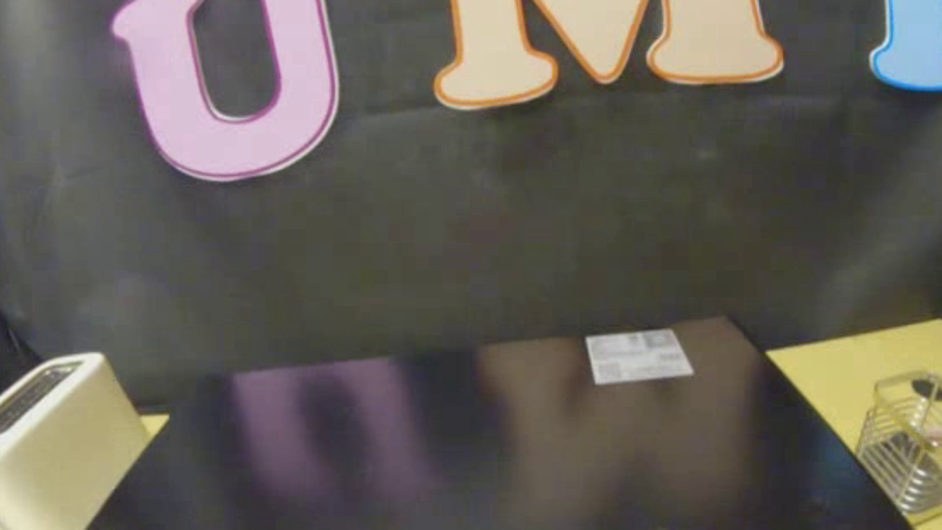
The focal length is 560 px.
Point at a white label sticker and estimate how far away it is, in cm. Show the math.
Pixel: (638, 356)
Edge pixels: (588, 361), (684, 352)
Size in the image = √((684 - 588)² + (361 - 352)²) = 96 px
Physical size ≈ 4.7 cm
Distance = focal length × physical size / size in the image = 560 × 4.7 / 96 = 27.4 cm
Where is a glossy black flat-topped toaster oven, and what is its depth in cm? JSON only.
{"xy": [491, 474], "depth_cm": 20.1}
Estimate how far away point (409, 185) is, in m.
0.531
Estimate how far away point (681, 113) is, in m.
0.499
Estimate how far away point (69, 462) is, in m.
0.347
